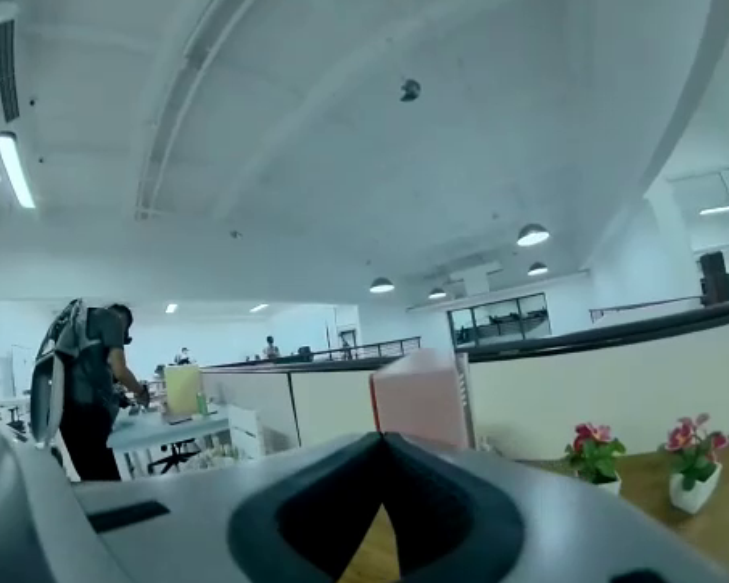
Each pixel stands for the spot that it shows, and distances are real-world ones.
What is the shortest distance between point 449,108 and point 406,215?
2.35 meters

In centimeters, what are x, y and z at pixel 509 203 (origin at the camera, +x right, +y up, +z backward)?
(280.5, 179.0, -422.5)

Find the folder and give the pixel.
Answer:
[417,390]

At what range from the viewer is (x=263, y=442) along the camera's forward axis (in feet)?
3.01

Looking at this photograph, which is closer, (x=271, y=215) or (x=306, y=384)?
(x=306, y=384)

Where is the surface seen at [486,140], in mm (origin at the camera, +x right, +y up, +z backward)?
(1621, 2109, -2855)

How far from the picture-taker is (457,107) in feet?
7.84

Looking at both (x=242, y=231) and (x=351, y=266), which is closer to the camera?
(x=242, y=231)

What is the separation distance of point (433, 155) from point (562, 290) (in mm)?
4956

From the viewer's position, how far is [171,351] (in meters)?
4.81

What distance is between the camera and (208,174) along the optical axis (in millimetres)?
2994

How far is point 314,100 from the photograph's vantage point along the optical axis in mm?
2270

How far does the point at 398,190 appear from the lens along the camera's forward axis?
156.41 inches

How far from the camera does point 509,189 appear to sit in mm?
3804

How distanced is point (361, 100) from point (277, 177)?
1672mm

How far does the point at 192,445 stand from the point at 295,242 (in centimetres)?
408.6

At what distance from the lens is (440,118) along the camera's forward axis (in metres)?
2.57
